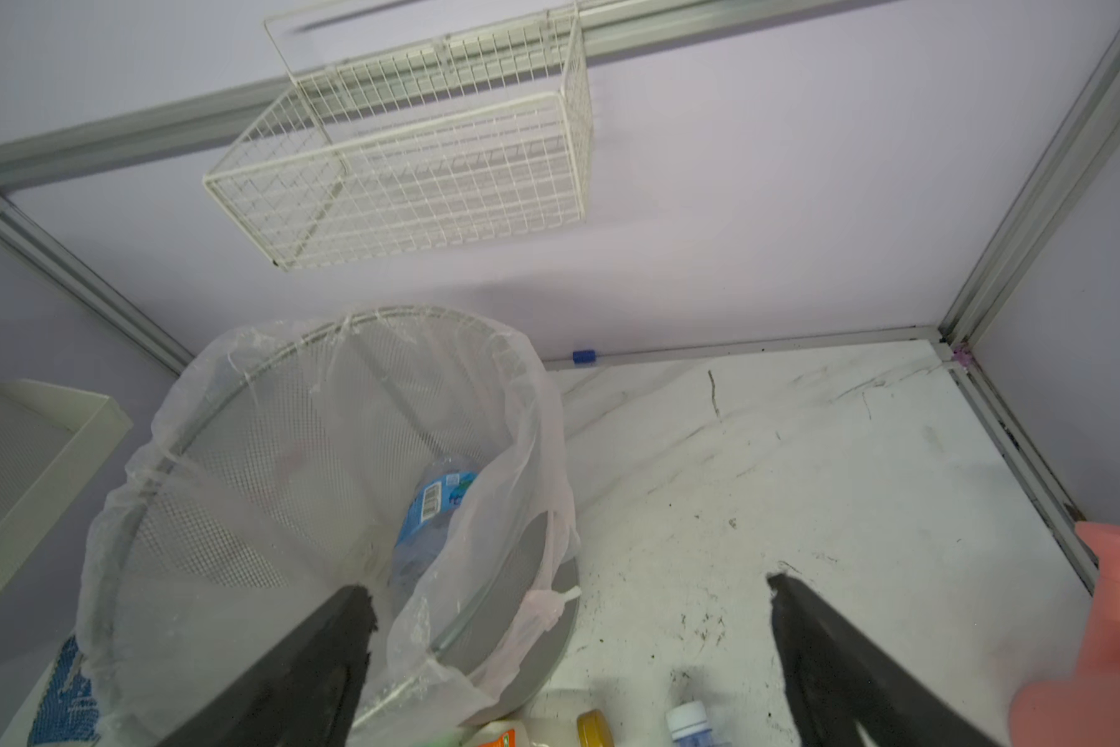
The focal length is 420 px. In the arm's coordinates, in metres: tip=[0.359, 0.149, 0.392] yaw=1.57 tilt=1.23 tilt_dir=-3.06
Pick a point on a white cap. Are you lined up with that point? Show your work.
White cap: pixel (687, 718)
Where the gripper would land if lowered straight down: (663, 735)
Error right in the image ≈ 0.022 m
Error up in the image ≈ 0.006 m
Image right, in the arm's axes = (cos(yaw), sin(yaw)) = (cos(1.57), sin(1.57)) = (0.001, 1.000)
Image up, in the arm's axes = (-sin(yaw), cos(yaw)) = (-1.000, 0.001)
Move = error right × image right + error up × image up = 0.022 × (0.001, 1.000) + 0.006 × (-1.000, 0.001) = (-0.006, 0.022) m
Goal = tip + move = (0.359, 0.149) + (-0.006, 0.022) = (0.353, 0.171) m
Length of the move = √((-0.006)² + 0.022²) = 0.023 m
Lined up (within 0.02 m)? 0.023 ≥ 0.02, so no
